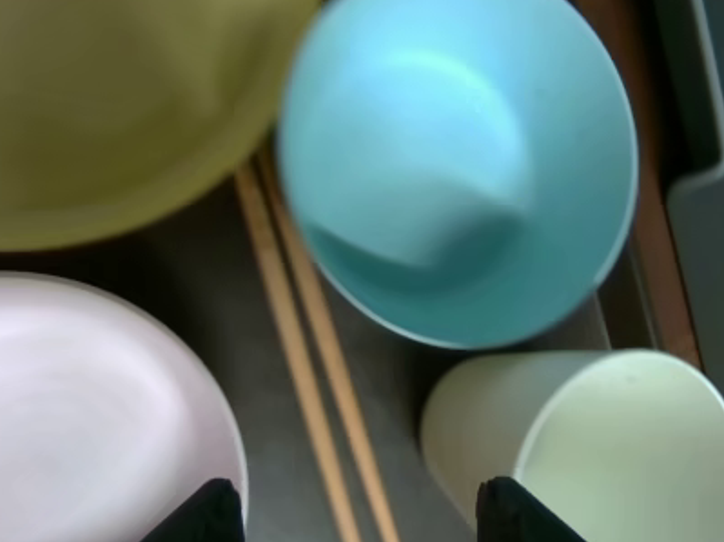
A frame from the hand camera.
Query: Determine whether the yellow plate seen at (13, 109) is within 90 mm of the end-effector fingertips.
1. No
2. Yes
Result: 1
